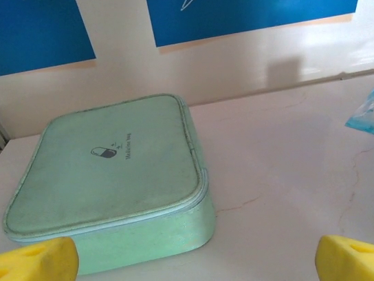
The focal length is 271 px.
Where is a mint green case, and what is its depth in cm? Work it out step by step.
Position in the image: (108, 171)
Edges: (6, 210), (205, 166)
Size in pixels = √((205 - 6)² + (210 - 166)²) = 204 px
Real size ≈ 22.6 cm
Distance from the camera = focal length × real size / size in pixels = 271 × 22.6 / 204 = 30.0 cm
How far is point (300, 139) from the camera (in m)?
0.460
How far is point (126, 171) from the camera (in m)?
0.325
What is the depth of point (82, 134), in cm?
40.0
